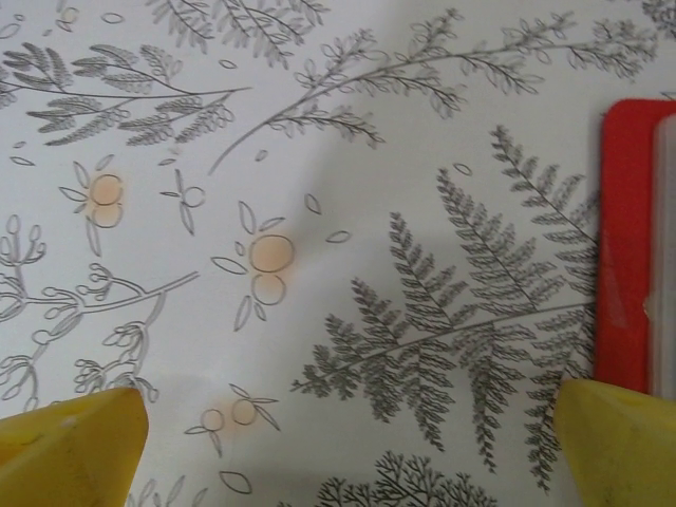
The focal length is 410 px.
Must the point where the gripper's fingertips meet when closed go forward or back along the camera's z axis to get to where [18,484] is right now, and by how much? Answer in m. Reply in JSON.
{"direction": "back", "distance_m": 0.033}

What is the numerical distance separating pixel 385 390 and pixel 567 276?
5.6 centimetres

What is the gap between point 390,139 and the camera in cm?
11.8

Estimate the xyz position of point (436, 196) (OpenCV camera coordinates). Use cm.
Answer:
(2.6, -1.6, 11.3)

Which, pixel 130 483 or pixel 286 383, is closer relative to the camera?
pixel 130 483

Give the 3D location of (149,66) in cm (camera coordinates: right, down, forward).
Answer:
(-6.3, -6.2, 13.4)

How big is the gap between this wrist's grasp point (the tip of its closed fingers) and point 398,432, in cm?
2.0

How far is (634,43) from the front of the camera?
0.114 m

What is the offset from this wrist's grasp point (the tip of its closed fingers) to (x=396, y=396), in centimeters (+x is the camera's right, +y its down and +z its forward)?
(1.2, 0.2, 1.2)

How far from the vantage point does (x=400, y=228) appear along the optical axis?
0.371 ft

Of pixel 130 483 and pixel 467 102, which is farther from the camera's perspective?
pixel 467 102

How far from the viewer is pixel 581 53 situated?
11.5 centimetres

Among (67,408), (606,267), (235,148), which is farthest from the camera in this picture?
(235,148)

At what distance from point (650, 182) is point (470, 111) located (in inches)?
1.93

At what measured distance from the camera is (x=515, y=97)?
0.115 m

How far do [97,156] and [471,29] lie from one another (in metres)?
0.122

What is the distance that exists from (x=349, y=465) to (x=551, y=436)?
0.050m

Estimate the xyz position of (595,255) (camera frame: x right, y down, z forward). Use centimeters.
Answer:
(6.5, 0.0, 10.5)

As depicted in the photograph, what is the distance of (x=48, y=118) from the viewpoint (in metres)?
0.135

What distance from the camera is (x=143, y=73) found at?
0.438ft

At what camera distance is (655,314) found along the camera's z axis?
0.099 m

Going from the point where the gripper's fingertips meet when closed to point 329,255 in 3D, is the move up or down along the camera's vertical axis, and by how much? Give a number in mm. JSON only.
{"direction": "up", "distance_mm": 34}

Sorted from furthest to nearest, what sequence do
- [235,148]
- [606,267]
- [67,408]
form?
[235,148], [606,267], [67,408]

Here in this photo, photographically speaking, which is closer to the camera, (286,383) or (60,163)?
(286,383)

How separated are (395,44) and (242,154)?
5.7cm

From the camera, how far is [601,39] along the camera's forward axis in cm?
11.5

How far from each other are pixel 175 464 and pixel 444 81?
13.1cm
